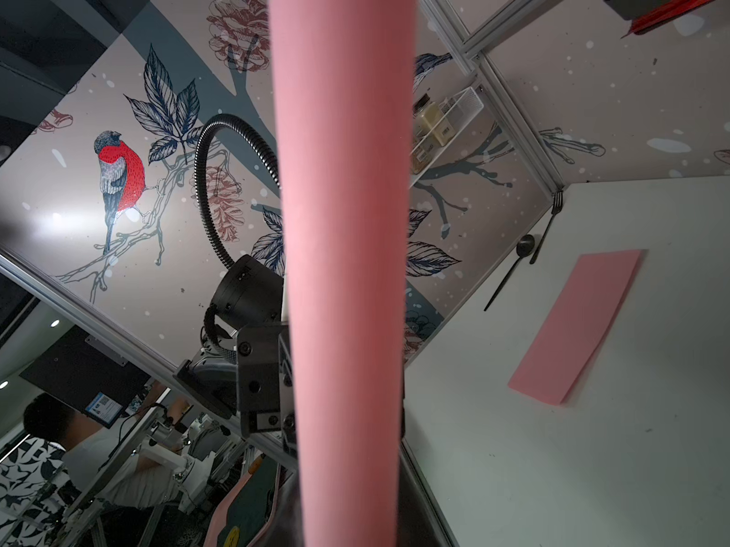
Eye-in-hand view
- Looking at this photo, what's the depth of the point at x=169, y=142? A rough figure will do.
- Around 639 millimeters
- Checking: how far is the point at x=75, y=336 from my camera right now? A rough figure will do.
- Around 735 millimeters
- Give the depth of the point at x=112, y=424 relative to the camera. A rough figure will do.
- Around 747 millimeters
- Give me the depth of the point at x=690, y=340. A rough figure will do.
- Around 435 millimeters
